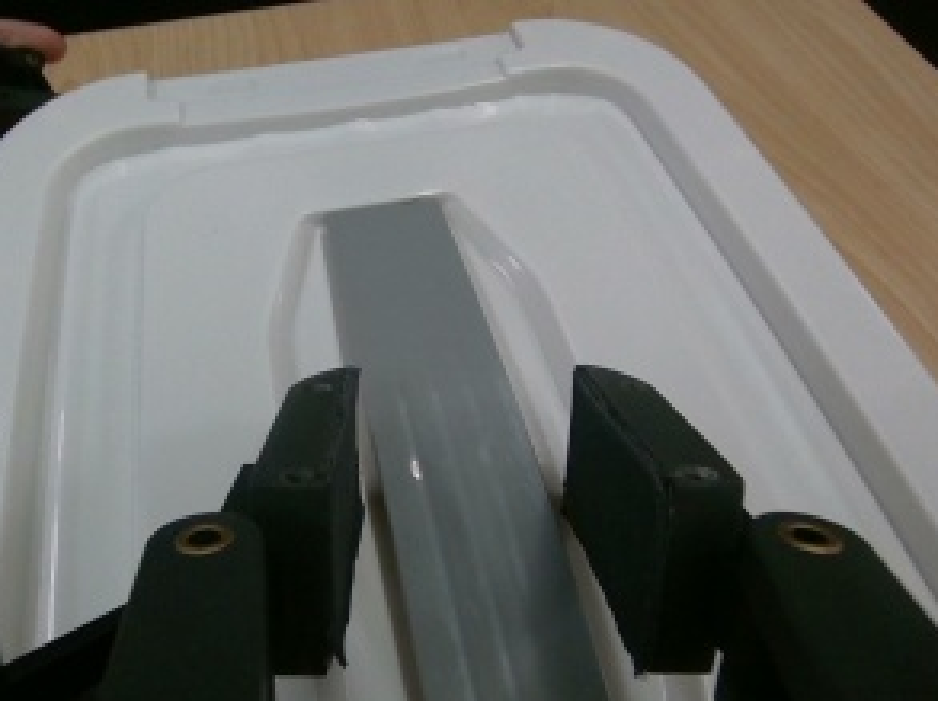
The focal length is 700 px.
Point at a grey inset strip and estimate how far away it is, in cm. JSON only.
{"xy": [507, 664], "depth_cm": 8.7}
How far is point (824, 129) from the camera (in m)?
0.36
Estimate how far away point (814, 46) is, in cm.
40.3
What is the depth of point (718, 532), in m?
0.07
